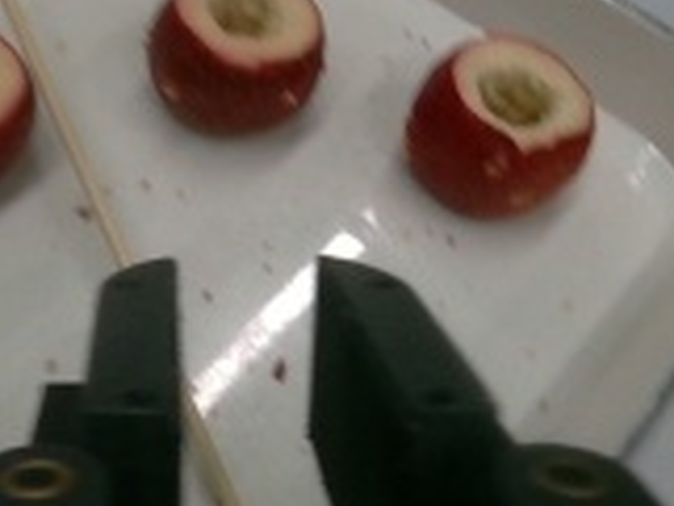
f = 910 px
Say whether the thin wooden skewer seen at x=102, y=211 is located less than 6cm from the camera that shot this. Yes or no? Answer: no
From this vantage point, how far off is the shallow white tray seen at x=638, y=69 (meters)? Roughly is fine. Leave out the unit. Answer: 0.19
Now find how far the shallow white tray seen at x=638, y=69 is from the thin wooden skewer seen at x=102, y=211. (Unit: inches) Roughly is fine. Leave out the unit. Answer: 4
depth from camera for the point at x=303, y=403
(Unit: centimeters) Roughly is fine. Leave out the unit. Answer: 14
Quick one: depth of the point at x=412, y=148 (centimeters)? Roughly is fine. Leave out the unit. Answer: 17
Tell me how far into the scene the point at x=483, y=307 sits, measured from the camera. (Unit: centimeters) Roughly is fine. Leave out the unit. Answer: 16
